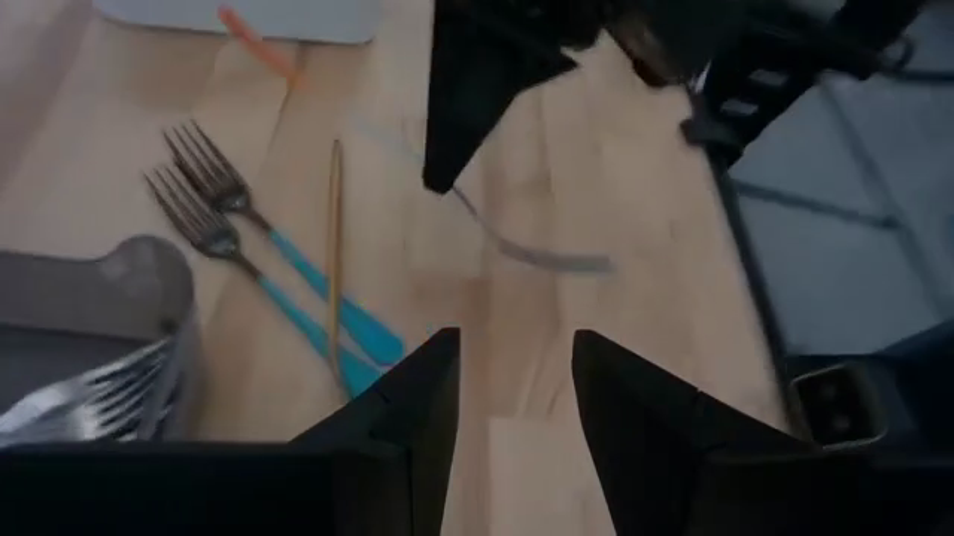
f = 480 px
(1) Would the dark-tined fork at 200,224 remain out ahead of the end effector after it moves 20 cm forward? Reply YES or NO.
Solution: NO.
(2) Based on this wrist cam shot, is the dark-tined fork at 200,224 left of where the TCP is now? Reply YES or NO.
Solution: YES.
